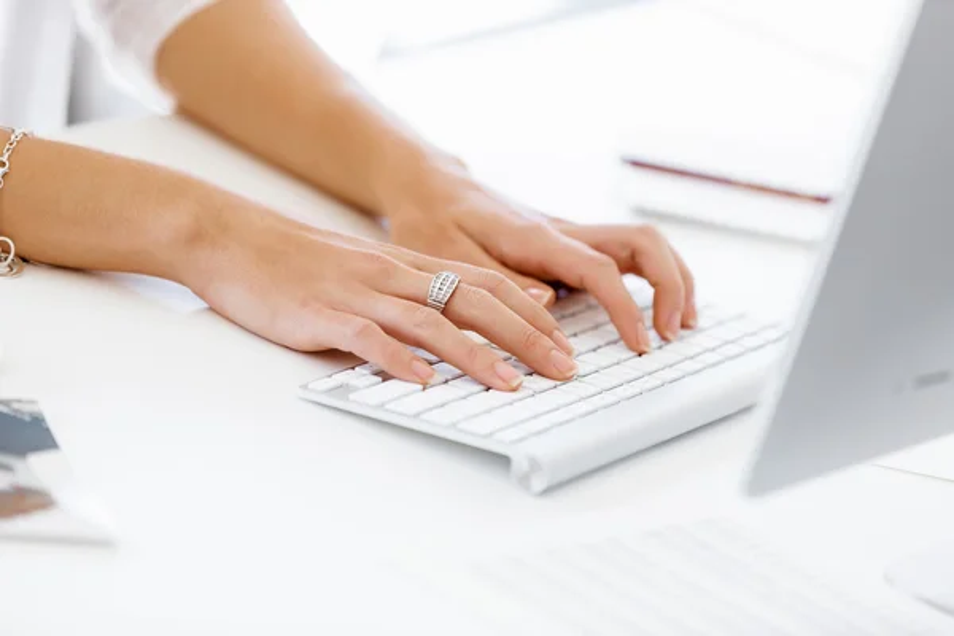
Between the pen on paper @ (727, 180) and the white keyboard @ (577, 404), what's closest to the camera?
The nearer one is the white keyboard.
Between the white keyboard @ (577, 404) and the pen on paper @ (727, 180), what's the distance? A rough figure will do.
Best guess: 32 centimetres.
